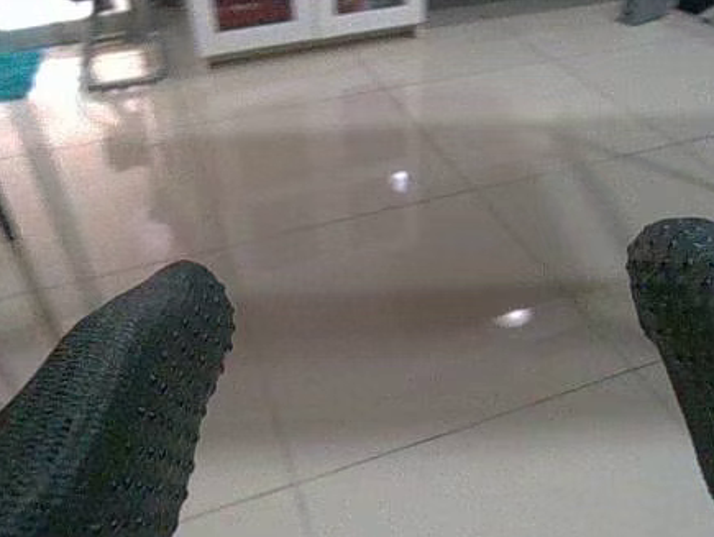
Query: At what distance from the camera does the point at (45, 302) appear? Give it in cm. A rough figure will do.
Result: Roughly 110 cm.
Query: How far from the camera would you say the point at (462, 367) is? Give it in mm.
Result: Looks like 958 mm.
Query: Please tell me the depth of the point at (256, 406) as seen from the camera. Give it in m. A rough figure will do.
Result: Approximately 0.93 m.
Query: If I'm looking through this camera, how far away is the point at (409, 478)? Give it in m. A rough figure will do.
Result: The camera is 0.85 m from the point at (409, 478).
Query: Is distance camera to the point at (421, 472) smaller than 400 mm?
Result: No.
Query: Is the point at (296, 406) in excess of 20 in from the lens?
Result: Yes.
